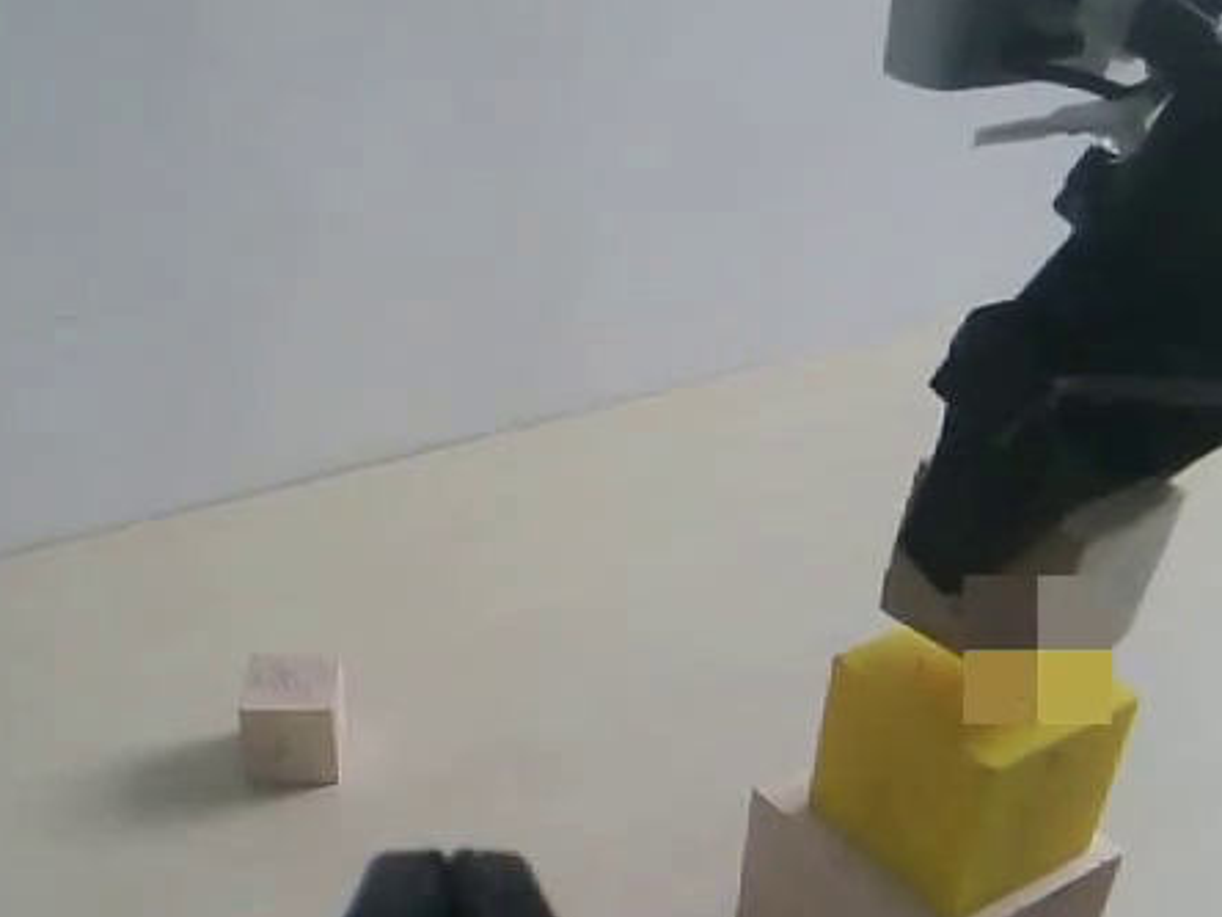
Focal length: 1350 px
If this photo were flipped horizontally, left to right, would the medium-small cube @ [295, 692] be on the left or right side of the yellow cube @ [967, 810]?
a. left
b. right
b. right
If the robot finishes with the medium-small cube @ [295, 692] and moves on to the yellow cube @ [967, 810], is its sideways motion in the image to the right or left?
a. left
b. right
b. right
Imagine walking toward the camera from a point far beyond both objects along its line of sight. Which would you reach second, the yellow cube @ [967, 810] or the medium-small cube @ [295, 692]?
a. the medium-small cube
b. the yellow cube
b. the yellow cube
